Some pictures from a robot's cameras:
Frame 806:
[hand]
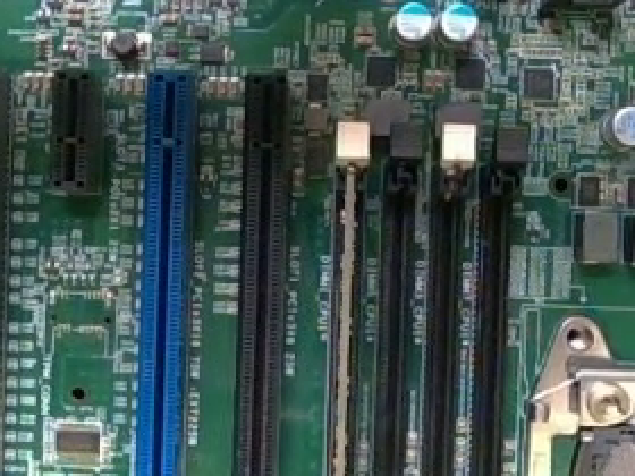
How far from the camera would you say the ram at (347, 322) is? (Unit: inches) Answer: I'd estimate 7.6 in.
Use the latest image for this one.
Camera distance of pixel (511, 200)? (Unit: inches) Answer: Close to 7.4 in.
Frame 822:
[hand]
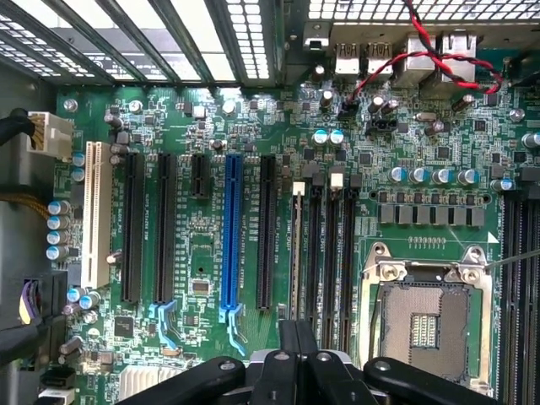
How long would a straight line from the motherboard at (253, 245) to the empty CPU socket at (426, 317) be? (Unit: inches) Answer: Around 4.4 in, point to point.
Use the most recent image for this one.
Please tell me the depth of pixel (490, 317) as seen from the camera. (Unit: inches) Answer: It's about 7.7 in away.
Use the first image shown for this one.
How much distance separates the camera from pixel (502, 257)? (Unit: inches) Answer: 7.4 in, roughly.
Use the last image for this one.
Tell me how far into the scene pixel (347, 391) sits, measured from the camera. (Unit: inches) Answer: 3.0 in, roughly.
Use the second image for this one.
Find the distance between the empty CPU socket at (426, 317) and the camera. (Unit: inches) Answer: Its depth is about 7.8 in.
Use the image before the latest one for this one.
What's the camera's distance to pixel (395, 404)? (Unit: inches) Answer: The camera is 7.5 in from pixel (395, 404).
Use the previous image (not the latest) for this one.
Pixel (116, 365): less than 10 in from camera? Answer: yes
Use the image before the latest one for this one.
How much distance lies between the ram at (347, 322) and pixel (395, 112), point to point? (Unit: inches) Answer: The distance is about 1.8 in.
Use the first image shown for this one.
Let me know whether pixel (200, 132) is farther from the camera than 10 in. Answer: no
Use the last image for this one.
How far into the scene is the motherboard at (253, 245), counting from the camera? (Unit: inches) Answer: Approximately 8.0 in.
